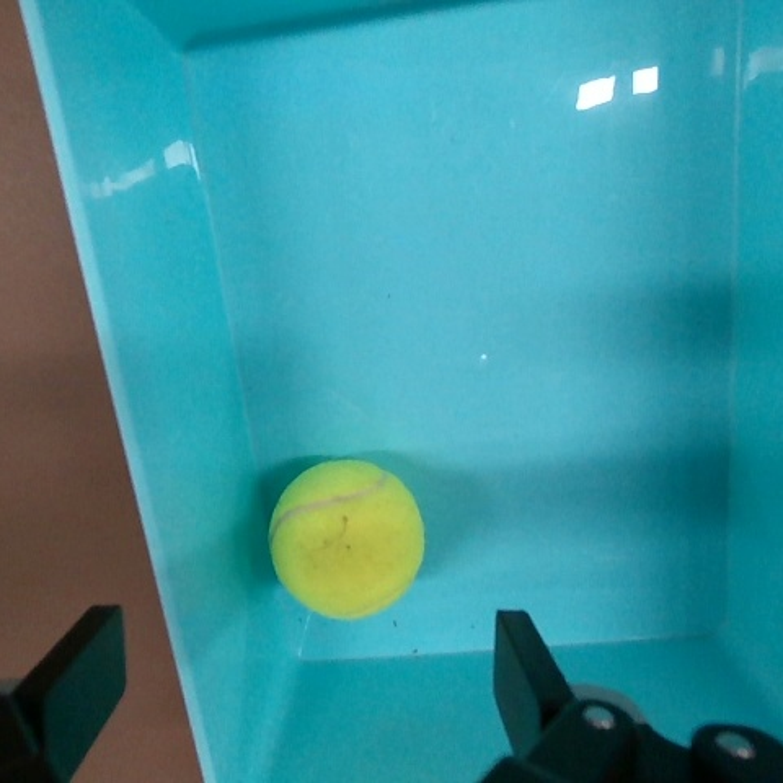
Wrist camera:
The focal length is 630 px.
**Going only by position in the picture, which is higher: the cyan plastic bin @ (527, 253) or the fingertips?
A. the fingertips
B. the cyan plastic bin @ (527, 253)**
B. the cyan plastic bin @ (527, 253)

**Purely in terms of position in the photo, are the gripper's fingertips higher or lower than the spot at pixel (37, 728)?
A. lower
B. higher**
B. higher

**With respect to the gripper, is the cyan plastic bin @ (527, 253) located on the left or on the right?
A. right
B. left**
A. right

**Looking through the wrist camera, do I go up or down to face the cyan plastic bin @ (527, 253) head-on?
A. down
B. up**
B. up

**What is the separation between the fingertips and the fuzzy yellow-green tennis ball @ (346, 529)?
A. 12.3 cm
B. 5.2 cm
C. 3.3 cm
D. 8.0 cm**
D. 8.0 cm

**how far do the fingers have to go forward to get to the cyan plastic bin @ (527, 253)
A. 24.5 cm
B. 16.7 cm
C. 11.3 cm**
C. 11.3 cm

